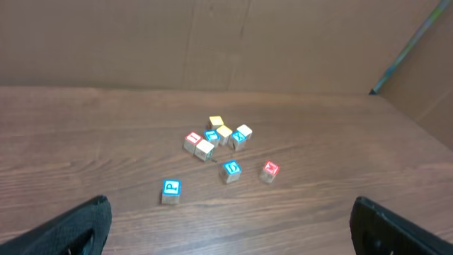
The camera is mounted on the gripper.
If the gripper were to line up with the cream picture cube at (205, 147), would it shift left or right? left
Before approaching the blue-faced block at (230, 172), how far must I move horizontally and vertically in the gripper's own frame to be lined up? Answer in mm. 6 to the right; 210 down
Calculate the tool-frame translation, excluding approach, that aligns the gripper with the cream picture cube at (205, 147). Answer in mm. 47 to the left; 184 down
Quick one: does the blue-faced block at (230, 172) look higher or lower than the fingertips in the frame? higher
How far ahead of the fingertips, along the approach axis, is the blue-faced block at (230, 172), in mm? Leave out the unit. 305
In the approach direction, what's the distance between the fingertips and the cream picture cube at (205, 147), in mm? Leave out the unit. 357
